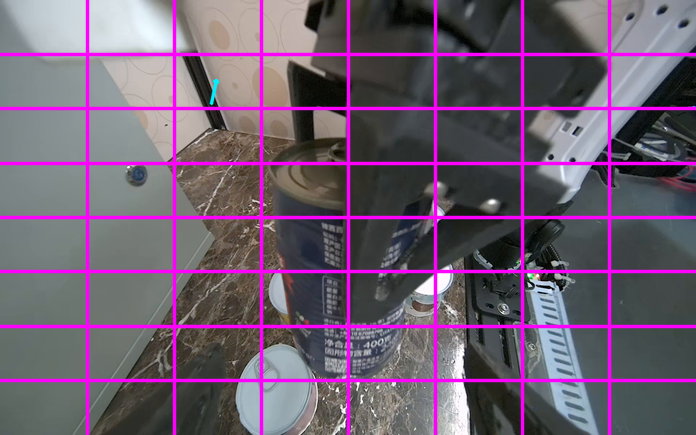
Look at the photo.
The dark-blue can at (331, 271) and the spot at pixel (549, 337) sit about 15.0 in from each other.
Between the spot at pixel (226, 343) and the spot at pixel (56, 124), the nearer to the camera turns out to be the spot at pixel (56, 124).
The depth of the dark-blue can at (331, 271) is 3.7 in.
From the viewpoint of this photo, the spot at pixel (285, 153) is 4.5 in away.
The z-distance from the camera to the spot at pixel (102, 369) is 11.0 in.
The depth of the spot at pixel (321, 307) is 4.2 in.
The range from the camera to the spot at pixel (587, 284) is 14.6 in.
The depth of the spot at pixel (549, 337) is 12.7 in.
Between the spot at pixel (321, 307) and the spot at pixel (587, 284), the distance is 18.3 in.
